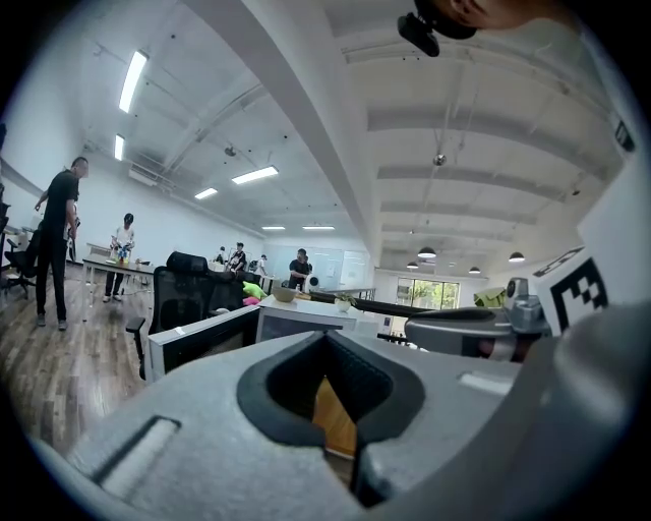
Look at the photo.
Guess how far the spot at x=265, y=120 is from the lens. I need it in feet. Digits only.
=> 6.7
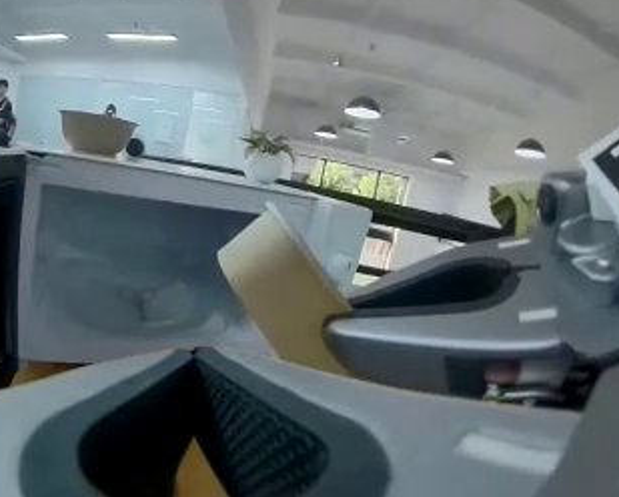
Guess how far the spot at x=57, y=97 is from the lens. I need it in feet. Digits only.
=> 12.3
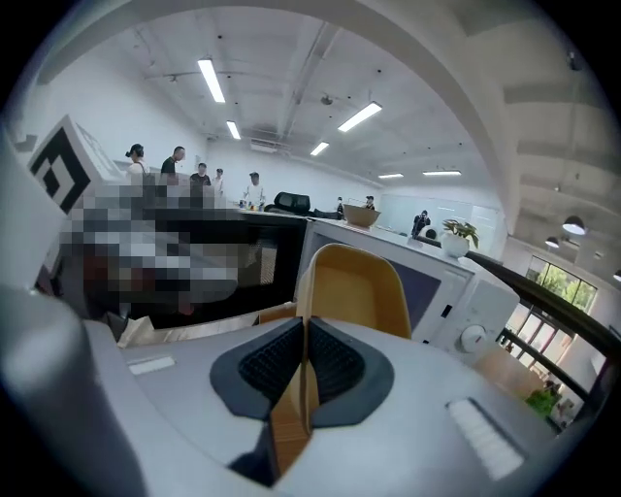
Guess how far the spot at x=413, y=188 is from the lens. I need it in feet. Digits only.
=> 15.2
